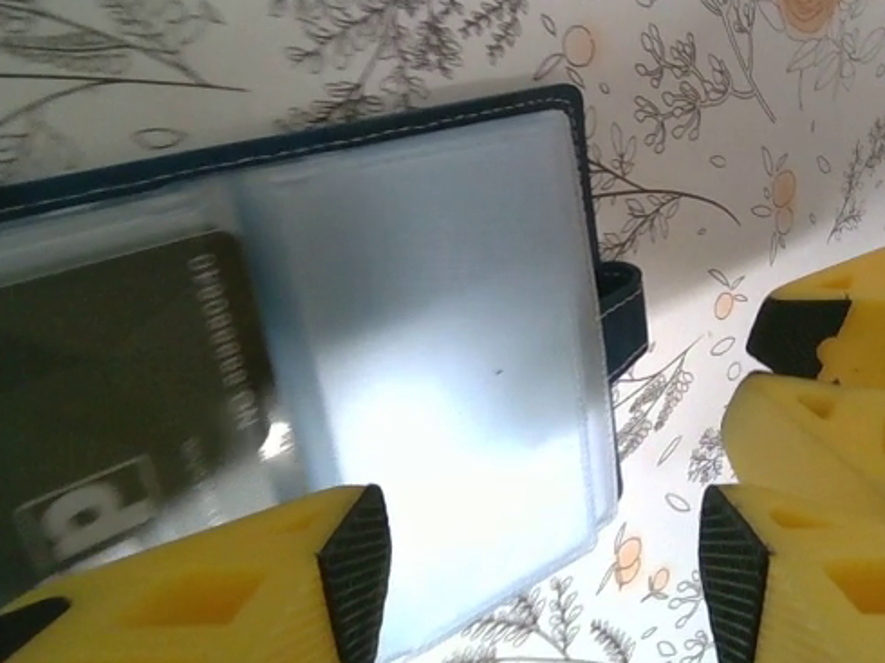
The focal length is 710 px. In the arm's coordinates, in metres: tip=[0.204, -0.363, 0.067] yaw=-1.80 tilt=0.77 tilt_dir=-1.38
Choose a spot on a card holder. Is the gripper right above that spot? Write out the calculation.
Card holder: at (423, 331)
Spot straight below the gripper: (392, 430)
Gap right in the picture ≈ 0.007 m
Gap up in the picture ≈ 0.017 m
Picture right, in the arm's axes = (cos(yaw), sin(yaw)) = (cos(-1.80), sin(-1.80)) = (-0.227, -0.974)
Picture up, in the arm's axes = (-sin(yaw), cos(yaw)) = (0.974, -0.227)
Move = gap right * picture right + gap up * picture up = 0.007 * (-0.227, -0.974) + 0.017 * (0.974, -0.227) = (0.015, -0.011) m
New position = tip + move = (0.204, -0.363) + (0.015, -0.011) = (0.219, -0.374) m
Distance to move = sqrt(0.015^2 + (-0.011)^2) = 0.019 m
Lined up (within 0.02 m)? 0.019 < 0.02, so yes
